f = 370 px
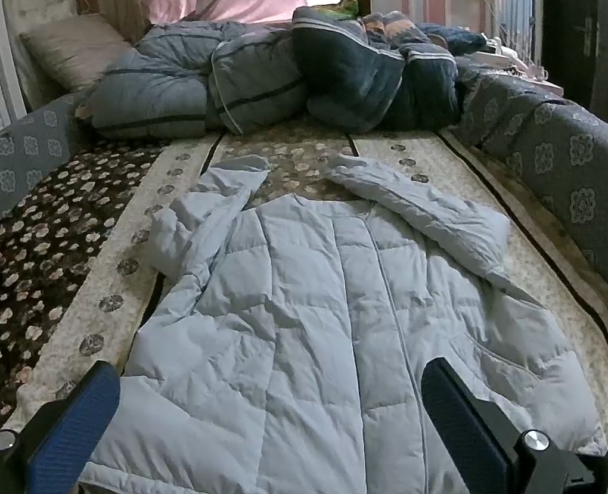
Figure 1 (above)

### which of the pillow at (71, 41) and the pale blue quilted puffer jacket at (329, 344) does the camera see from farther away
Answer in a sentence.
The pillow is further away.

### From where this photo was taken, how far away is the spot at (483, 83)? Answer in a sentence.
The camera is 99.1 cm from the spot at (483, 83).

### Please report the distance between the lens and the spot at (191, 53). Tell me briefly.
Around 122.8 cm.

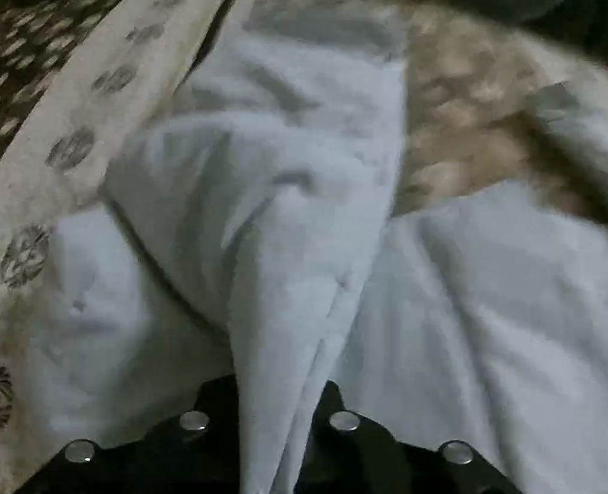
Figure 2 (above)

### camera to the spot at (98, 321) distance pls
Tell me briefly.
About 12.4 cm.

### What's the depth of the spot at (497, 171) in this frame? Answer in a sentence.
It's 28.4 cm away.

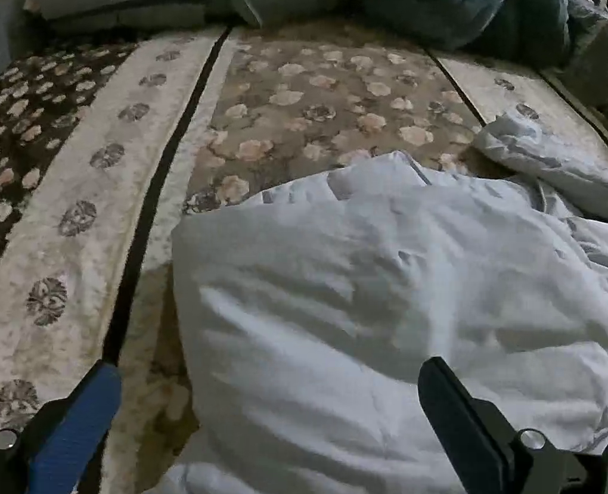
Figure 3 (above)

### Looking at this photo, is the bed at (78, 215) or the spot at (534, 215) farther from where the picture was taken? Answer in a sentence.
The farther one is the bed at (78, 215).

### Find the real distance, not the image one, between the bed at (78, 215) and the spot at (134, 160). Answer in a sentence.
It comes to 9.7 cm.

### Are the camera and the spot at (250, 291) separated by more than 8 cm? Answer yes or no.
Yes.

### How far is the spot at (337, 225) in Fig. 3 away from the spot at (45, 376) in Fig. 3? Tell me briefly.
Somewhere around 25.0 cm.

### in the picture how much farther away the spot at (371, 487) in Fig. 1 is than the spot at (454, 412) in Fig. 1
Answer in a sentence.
My estimate is 18.4 cm.

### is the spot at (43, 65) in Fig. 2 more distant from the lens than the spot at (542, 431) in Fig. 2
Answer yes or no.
Yes.

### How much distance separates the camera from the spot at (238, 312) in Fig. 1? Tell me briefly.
48.2 cm, roughly.

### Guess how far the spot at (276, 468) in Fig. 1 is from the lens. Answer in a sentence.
It's 28.0 cm away.

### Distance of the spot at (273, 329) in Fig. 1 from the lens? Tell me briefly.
Around 44.3 cm.

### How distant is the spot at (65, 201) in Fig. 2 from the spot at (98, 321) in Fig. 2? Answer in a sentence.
It's about 17.9 cm.

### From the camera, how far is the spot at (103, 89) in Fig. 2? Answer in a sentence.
It's 33.2 cm away.

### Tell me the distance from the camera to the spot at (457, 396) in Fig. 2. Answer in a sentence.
It's about 13.9 cm away.

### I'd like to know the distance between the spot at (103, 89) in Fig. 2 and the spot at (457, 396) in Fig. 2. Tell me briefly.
About 41.4 cm apart.

